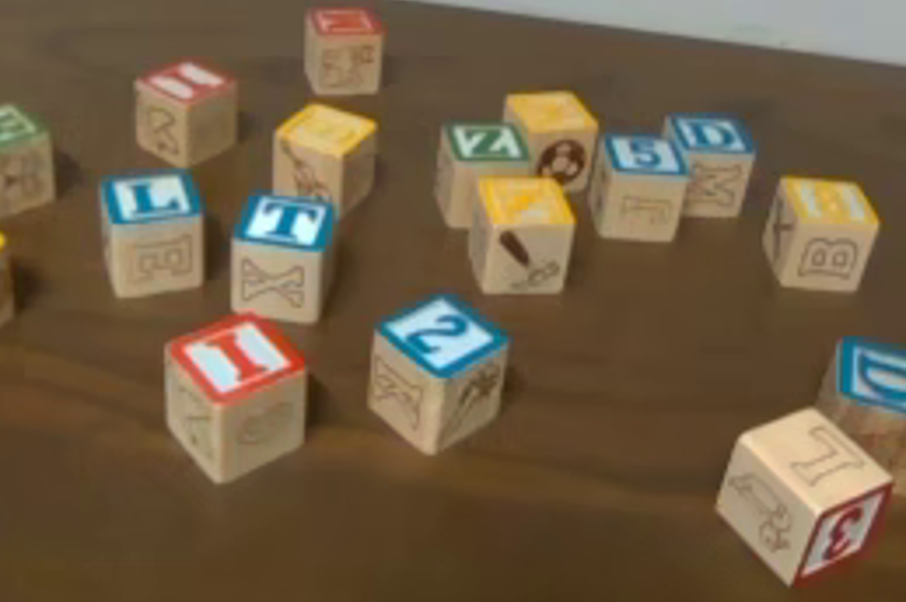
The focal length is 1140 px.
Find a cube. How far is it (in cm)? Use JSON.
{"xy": [809, 484], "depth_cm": 29.7}
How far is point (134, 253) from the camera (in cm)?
37.5
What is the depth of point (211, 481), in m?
0.320
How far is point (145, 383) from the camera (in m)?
0.351
